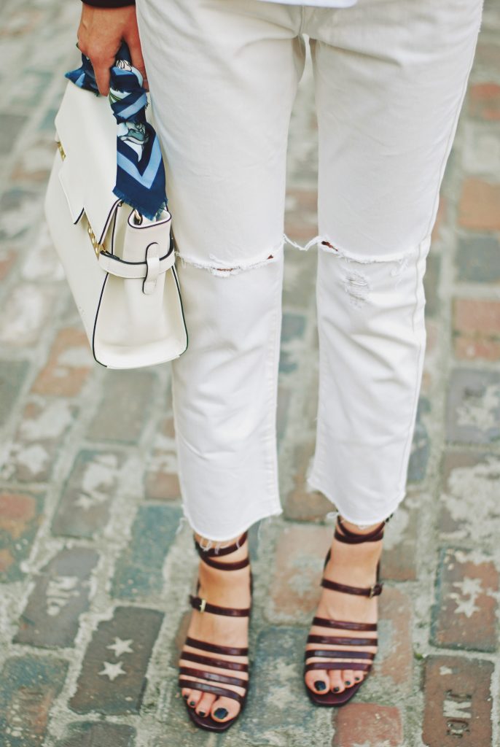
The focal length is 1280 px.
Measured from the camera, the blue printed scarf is 1.5 m away.
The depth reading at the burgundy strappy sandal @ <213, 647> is 1.8 m.
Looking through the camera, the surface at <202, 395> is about 1.6 m away.
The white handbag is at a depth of 1.5 m.
